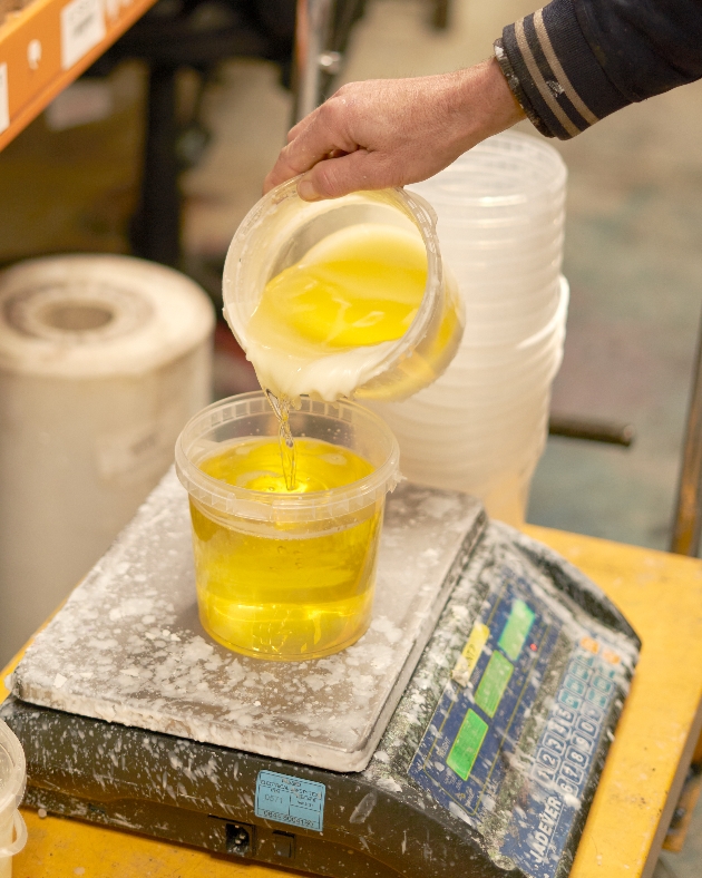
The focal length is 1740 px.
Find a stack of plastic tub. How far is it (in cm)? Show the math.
Position in the image: (498, 327)
Edge pixels: (475, 494), (515, 136)
Size in the image = √((515 − 475)² + (494 − 136)²) = 360 px
Real size ≈ 25.9 cm
Distance from the camera = focal length × real size / size in the image = 1740 × 25.9 / 360 = 125.2 cm
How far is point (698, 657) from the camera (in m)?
1.22
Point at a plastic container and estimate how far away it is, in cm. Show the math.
Position in the image: (285, 533)
Edge pixels: (285, 660), (303, 399)
Size in the image = √((303 − 285)² + (660 − 399)²) = 262 px
Real size ≈ 15.3 cm
Distance from the camera = focal length × real size / size in the image = 1740 × 15.3 / 262 = 101.6 cm
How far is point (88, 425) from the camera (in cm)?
144.9
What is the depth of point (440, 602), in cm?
110.6
